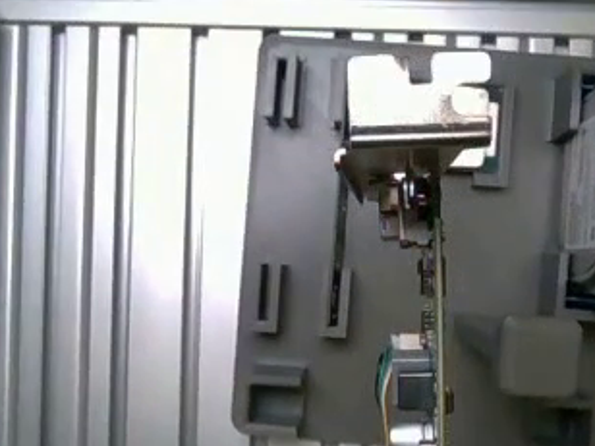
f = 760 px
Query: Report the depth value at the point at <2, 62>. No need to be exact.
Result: 17 inches.
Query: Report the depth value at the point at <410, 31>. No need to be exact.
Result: 17 inches.
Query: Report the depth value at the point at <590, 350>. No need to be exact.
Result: 16 inches.
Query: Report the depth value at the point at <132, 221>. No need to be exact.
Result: 17 inches.
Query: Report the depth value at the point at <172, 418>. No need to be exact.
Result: 17 inches.
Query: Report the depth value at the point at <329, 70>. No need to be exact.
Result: 16 inches.
